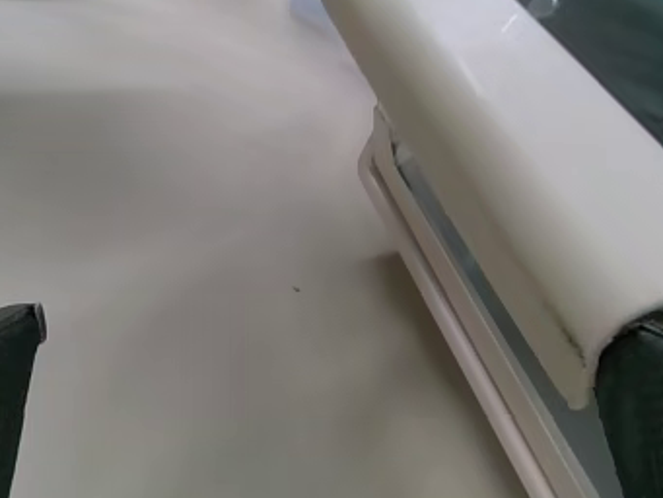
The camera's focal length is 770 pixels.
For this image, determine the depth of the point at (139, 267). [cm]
26.8cm.
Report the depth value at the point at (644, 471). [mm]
84mm.
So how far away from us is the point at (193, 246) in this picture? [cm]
29.1cm.
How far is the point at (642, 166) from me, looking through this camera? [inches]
3.9in.
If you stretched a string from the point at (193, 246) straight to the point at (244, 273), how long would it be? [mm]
22mm.
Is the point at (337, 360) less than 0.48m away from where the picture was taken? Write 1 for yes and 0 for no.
1
